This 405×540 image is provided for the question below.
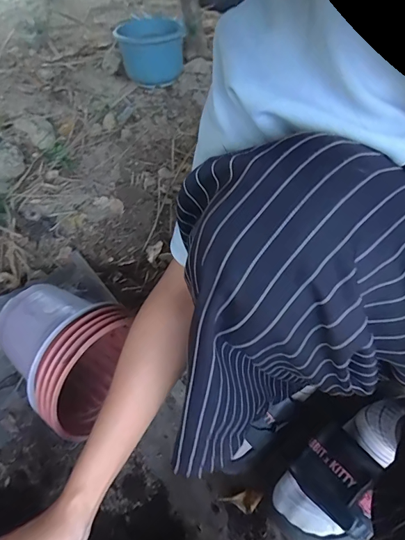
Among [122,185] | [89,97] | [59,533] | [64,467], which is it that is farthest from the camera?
[89,97]

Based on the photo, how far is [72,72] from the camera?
1226mm

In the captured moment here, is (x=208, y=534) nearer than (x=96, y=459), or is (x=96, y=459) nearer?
(x=96, y=459)

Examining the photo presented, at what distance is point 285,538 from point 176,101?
1047 mm

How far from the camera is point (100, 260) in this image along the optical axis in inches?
30.21

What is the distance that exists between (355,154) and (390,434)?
13.71 inches

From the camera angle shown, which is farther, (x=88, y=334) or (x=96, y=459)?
(x=88, y=334)

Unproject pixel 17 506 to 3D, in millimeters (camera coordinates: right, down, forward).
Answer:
(-227, 291, 477)

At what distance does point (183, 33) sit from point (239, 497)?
1198 millimetres

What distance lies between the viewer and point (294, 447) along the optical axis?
535mm

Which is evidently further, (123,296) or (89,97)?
(89,97)

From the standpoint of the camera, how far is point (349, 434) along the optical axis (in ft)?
1.507

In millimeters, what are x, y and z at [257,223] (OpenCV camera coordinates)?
(31, -26, 217)

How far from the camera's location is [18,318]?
1.752ft

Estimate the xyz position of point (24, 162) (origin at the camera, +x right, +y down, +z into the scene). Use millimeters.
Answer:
(-410, -247, 891)

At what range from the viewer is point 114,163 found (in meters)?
0.947

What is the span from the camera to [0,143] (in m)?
0.883

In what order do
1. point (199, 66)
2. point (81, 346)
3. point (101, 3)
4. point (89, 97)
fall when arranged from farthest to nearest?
1. point (101, 3)
2. point (199, 66)
3. point (89, 97)
4. point (81, 346)

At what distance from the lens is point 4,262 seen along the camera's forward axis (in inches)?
29.16

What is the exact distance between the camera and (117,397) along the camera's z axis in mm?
381

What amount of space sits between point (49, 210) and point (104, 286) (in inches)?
9.51

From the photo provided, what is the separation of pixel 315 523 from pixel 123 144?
2.908 feet

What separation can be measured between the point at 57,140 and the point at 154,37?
45.8 cm
